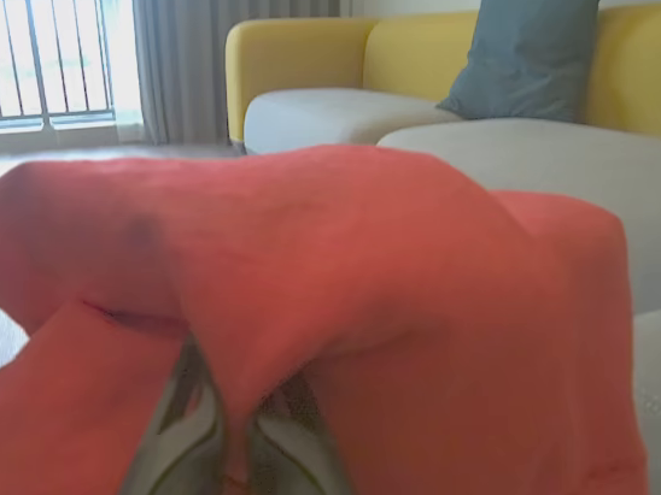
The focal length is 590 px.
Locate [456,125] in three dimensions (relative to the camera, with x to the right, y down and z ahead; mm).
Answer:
(343, -336, 1725)

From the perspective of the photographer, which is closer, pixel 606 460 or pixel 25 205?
pixel 25 205

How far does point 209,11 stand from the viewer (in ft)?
11.381

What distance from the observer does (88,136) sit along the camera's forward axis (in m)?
3.413

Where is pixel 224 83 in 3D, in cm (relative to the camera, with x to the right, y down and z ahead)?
(-65.4, -100.2, 362.7)

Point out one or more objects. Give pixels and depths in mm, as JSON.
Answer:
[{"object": "garment", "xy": [306, 340], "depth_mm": 84}, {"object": "blue-grey cushion", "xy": [533, 43], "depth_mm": 1803}]

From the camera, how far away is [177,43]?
344.5 centimetres

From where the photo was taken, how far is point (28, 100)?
3324 mm

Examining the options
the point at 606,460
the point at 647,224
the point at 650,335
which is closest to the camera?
the point at 606,460

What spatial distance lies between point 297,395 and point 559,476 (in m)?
0.063

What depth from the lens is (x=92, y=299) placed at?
4.27 inches

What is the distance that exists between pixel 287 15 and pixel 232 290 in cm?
389.2

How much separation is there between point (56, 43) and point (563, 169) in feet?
10.109

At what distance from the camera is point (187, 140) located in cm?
362.2

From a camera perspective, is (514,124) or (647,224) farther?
(514,124)

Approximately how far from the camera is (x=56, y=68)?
10.947 feet

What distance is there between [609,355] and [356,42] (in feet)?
9.697

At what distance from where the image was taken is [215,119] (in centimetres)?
366.7
